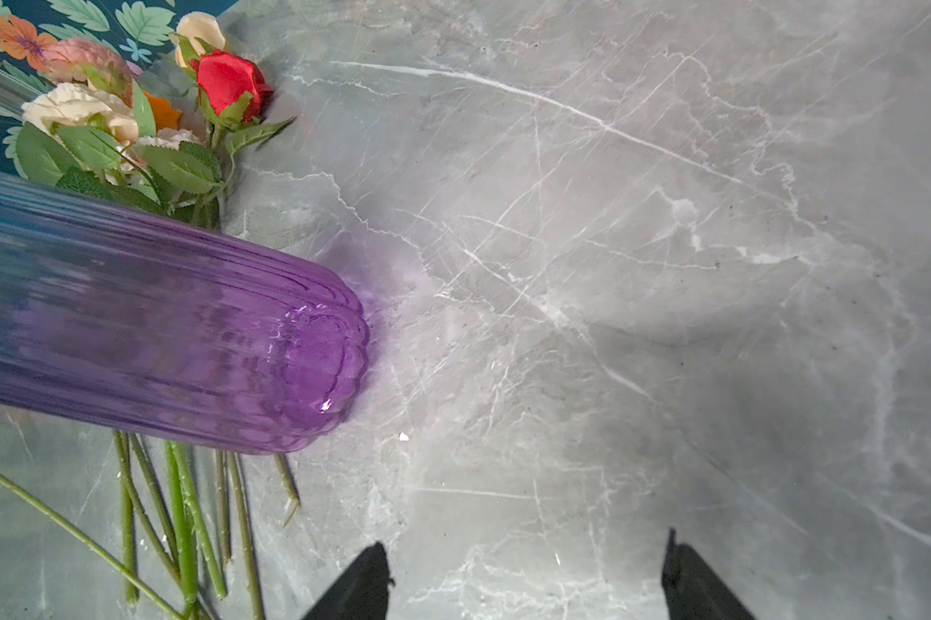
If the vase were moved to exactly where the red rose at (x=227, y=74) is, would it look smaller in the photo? Yes
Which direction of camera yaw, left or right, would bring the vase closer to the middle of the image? Left
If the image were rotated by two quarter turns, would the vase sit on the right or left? Right
